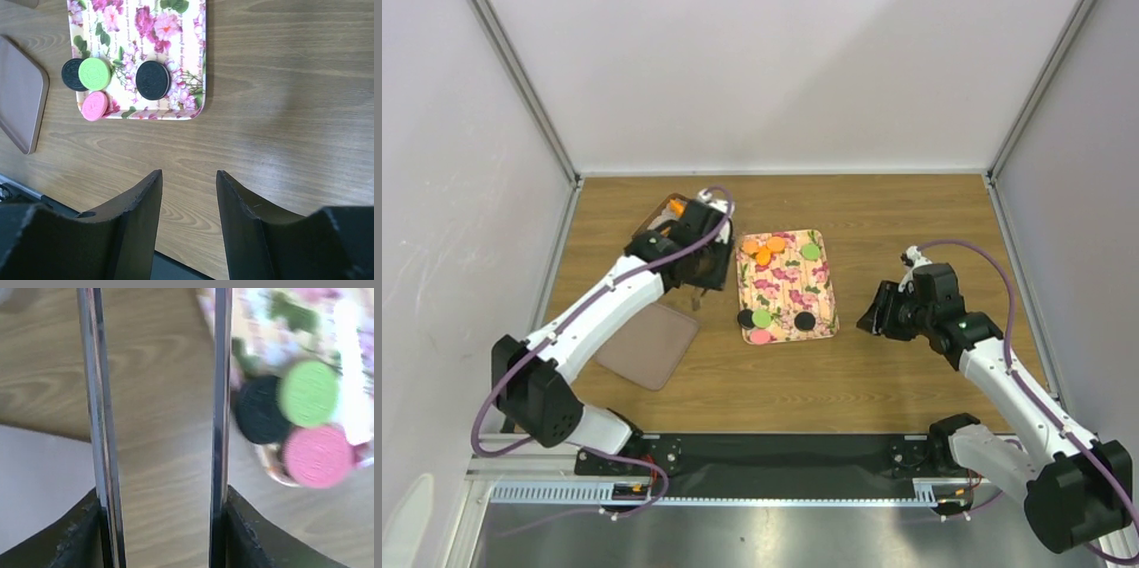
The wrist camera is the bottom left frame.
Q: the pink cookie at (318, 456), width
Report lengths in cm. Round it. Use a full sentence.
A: A grasp on the pink cookie at (318, 456) requires a jaw opening of about 5 centimetres.
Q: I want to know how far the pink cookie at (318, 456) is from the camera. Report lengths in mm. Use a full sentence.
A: The camera is separated from the pink cookie at (318, 456) by 297 millimetres.
